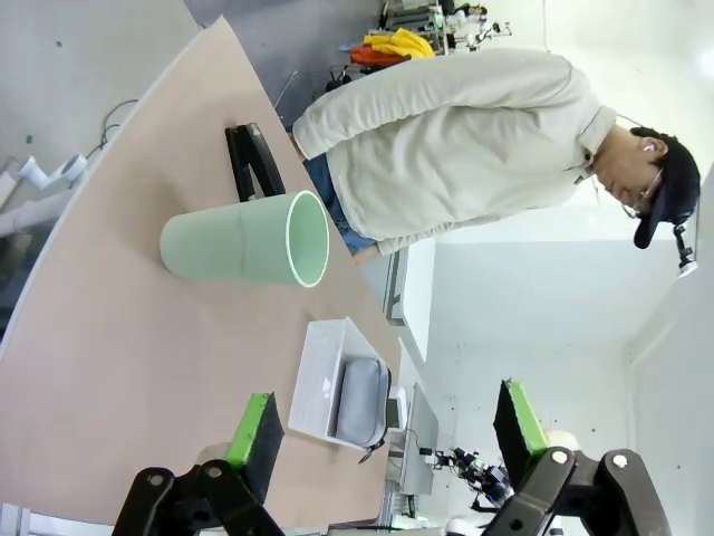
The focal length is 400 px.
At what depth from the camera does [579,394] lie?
352.6cm

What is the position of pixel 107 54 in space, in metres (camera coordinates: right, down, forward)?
(-0.949, -0.859, 1.093)

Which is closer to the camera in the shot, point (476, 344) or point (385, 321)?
point (385, 321)

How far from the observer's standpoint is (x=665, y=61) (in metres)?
3.691

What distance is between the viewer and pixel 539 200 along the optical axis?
0.848 m

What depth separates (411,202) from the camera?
0.870m

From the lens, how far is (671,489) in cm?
231.6

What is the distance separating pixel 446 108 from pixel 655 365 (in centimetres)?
348.8

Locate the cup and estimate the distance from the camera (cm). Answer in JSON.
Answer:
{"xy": [245, 239], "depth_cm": 33.3}

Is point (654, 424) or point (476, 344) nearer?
point (654, 424)

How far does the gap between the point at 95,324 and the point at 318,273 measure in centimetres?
21.6

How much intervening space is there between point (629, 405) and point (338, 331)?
12.645ft

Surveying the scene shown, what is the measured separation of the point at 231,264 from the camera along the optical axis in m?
0.351

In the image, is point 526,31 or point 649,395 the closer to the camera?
point 649,395

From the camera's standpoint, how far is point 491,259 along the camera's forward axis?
10.302ft

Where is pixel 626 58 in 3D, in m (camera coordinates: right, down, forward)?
(3.483, -3.051, 3.956)

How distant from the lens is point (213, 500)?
8.4cm

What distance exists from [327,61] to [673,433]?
14.036ft
